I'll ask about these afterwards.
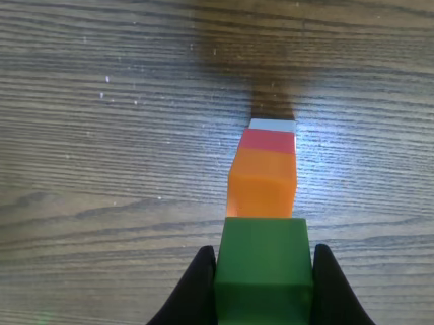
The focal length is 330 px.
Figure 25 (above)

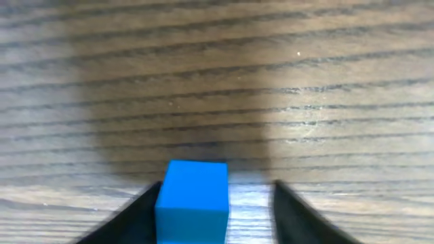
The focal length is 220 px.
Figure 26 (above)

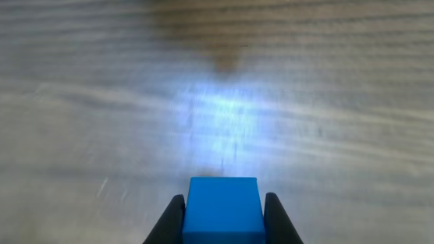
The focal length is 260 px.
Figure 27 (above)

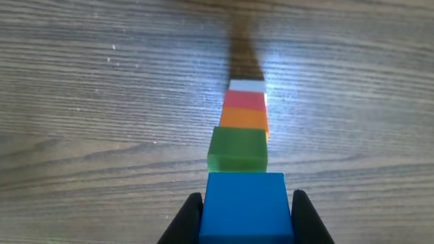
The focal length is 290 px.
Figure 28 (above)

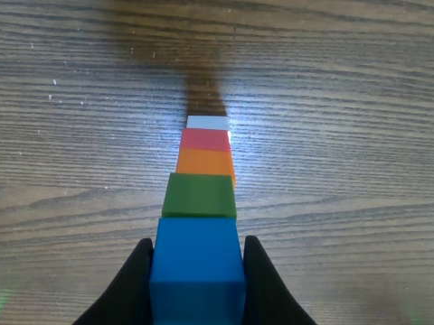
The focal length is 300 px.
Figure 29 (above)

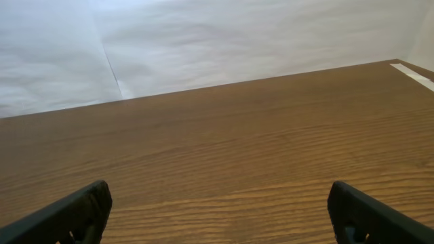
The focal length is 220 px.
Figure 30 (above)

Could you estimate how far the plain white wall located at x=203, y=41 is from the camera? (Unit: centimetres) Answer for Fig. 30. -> 56.8
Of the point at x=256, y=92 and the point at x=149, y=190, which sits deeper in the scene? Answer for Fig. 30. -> point at x=256, y=92
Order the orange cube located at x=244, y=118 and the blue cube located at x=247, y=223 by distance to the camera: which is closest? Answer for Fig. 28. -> blue cube
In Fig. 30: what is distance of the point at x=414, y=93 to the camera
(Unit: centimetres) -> 48.1
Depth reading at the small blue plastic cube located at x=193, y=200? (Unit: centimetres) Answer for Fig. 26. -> 7.7
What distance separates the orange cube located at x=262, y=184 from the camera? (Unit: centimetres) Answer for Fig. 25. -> 12.5
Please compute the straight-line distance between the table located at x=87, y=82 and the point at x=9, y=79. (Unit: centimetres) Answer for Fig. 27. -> 5.6
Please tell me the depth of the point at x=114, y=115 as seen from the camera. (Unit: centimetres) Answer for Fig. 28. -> 23.7
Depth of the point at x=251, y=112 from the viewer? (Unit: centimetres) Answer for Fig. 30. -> 49.1
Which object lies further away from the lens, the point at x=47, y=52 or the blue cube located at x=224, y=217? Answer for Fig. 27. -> point at x=47, y=52
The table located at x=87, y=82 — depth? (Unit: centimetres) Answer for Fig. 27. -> 18.5
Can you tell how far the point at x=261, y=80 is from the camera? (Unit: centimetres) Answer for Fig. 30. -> 63.7
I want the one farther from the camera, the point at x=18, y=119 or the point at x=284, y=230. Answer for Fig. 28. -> point at x=18, y=119
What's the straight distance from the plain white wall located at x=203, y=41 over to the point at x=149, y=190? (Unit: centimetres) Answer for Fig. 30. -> 39.6
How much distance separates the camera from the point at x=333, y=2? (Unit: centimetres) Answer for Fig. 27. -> 16.5
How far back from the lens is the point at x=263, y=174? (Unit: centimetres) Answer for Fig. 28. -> 9.5
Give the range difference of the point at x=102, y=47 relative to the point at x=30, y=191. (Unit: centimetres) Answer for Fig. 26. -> -2.8
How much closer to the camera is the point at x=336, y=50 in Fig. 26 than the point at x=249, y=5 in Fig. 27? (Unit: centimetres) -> 8.5
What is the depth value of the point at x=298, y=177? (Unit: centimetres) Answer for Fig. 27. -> 21.2
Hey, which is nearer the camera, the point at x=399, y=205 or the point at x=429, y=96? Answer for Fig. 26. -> point at x=429, y=96
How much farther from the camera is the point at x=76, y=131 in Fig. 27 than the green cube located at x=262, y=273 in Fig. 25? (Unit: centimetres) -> 11.6
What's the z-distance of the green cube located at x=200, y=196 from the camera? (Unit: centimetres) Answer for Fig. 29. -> 10.4
